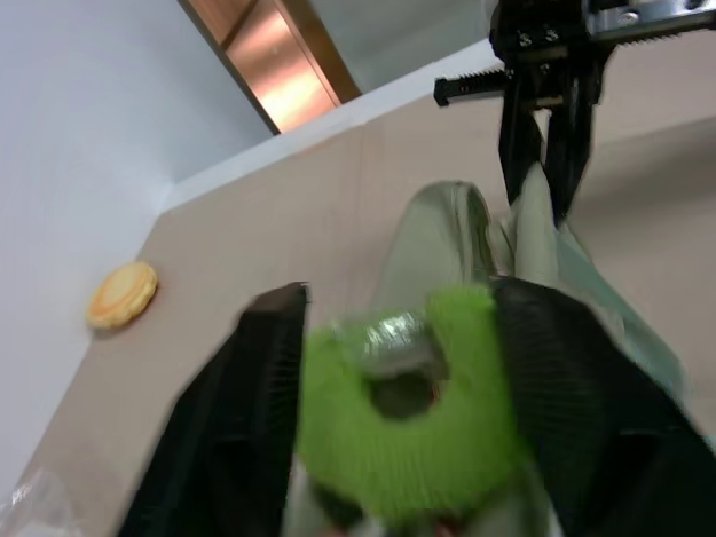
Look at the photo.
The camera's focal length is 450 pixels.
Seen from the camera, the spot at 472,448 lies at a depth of nine centimetres.
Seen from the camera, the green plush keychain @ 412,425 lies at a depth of ten centimetres.
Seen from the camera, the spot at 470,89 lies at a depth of twenty-two centimetres.
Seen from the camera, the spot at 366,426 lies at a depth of eleven centimetres.
